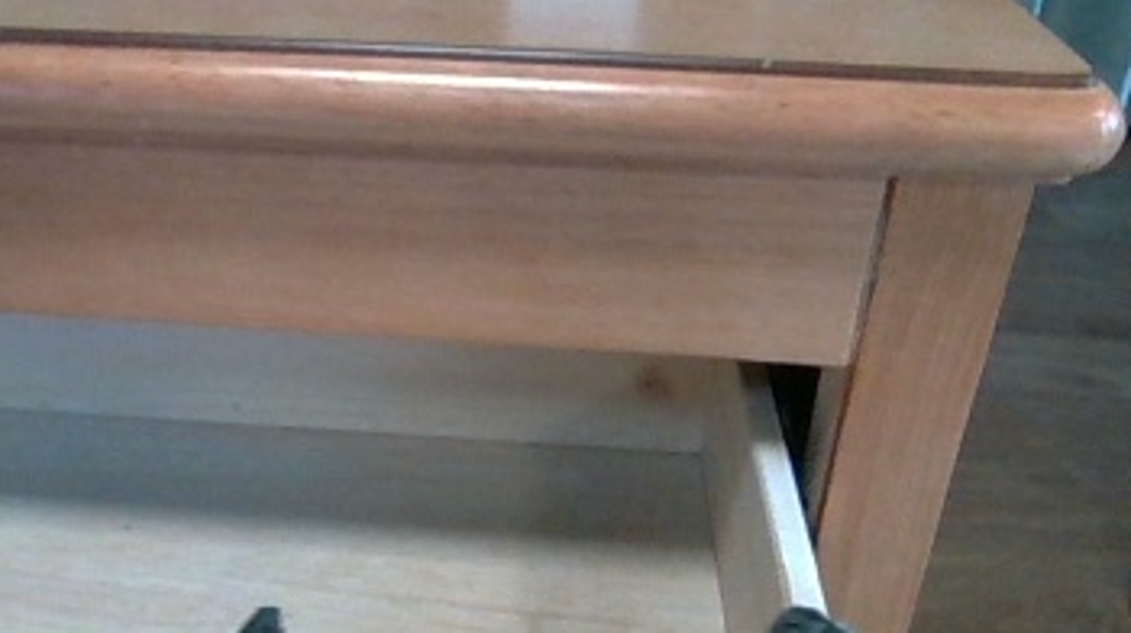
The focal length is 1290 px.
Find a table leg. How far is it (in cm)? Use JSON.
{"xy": [954, 230], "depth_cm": 36.0}
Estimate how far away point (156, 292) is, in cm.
39.5
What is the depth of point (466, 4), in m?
0.386
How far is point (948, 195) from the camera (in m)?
0.354
